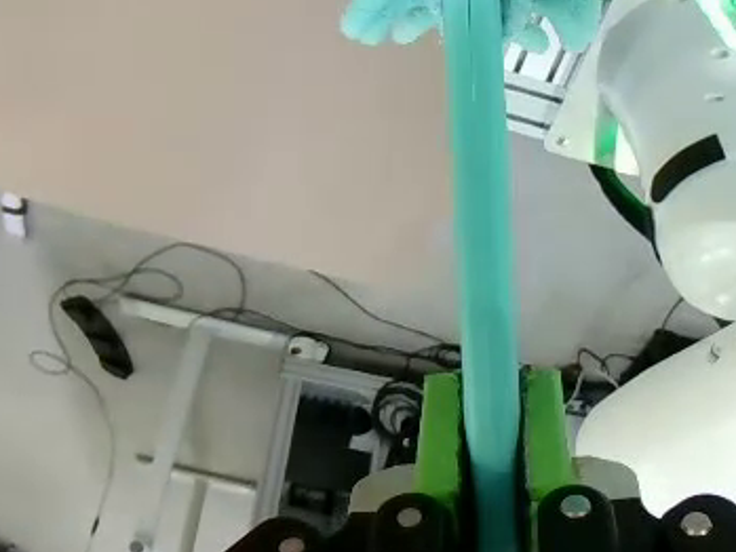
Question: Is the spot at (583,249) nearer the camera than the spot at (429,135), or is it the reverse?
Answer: The spot at (429,135)

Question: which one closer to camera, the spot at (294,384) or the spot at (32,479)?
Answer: The spot at (294,384)

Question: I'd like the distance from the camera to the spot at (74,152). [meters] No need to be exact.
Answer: Approx. 0.6 m

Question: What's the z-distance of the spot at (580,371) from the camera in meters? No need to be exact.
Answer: Approx. 2.1 m

